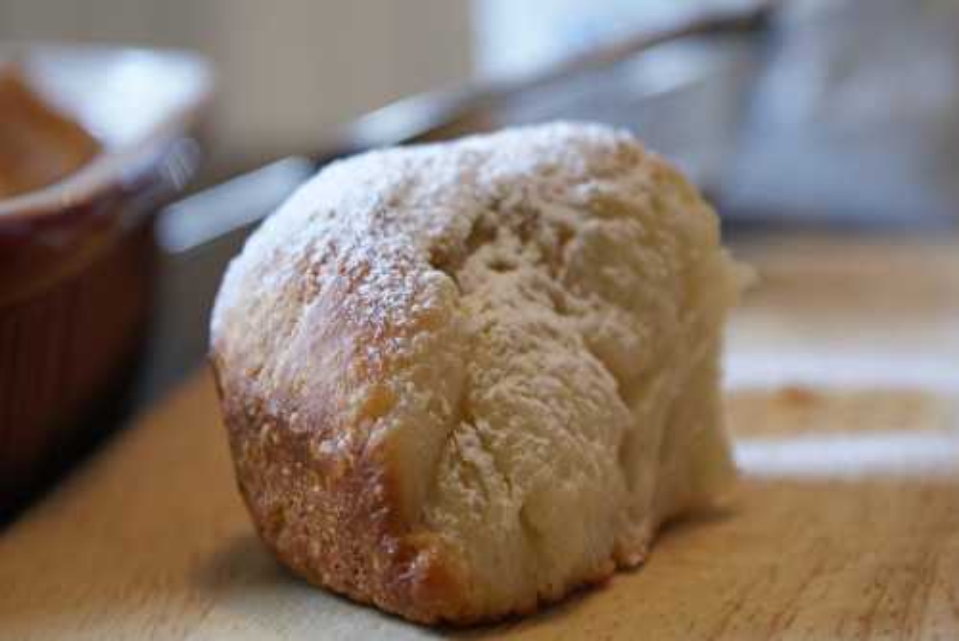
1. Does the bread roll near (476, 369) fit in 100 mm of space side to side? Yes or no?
Yes
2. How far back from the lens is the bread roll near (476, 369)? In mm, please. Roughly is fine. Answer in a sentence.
I'd estimate 285 mm.
